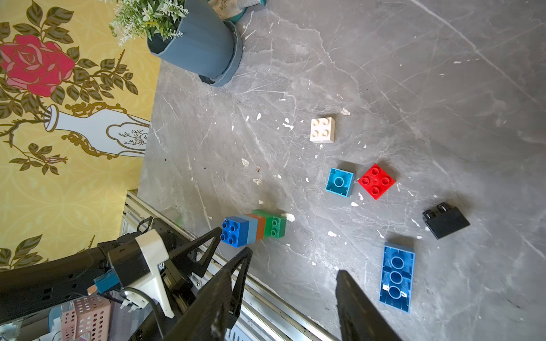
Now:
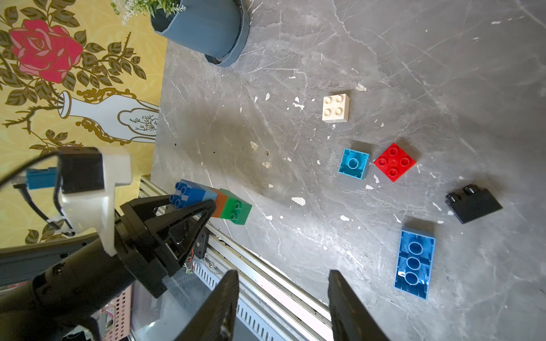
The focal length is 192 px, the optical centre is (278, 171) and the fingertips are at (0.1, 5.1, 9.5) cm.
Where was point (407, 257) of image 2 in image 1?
[390, 271]
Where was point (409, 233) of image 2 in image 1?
[391, 248]
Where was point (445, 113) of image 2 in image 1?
[419, 138]
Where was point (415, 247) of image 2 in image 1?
[397, 261]
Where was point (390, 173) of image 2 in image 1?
[372, 191]
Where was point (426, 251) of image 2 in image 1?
[407, 265]
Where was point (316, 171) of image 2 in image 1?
[305, 188]
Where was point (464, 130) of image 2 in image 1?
[436, 153]
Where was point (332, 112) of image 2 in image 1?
[319, 133]
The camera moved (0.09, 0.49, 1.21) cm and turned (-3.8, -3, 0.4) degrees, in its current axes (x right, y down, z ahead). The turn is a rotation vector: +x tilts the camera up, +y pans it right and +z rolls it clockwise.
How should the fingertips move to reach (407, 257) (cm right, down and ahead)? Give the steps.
Same point in image 1: (390, 271)
Lens distortion: small
Without the rotation = (390, 271) rotated by (3.8, 3, -0.4) degrees = (401, 257)
Parallax in x = 401 - 407 = -6 px, too small to triangulate
Depth ≈ 21.6 cm
Right of the camera ≈ 14.5 cm
Down from the camera ≈ 9.1 cm
Offset = (right, down, depth) - fingertips = (14.5, 9.1, 21.6) - (0.1, 5.1, 9.5) = (14.4, 4.0, 12.1) cm
Between the fingers? no
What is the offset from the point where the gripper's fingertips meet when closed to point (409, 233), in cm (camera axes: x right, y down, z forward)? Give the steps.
Same point in image 1: (391, 248)
Lens distortion: small
Without the rotation = (391, 248) rotated by (3.8, 3, -0.4) degrees = (403, 235)
Parallax in x = 403 - 409 = -6 px, too small to triangulate
Depth ≈ 22.1 cm
Right of the camera ≈ 14.9 cm
Down from the camera ≈ 6.7 cm
Offset = (right, down, depth) - fingertips = (14.9, 6.7, 22.1) - (0.1, 5.1, 9.5) = (14.8, 1.6, 12.6) cm
Between the fingers? no
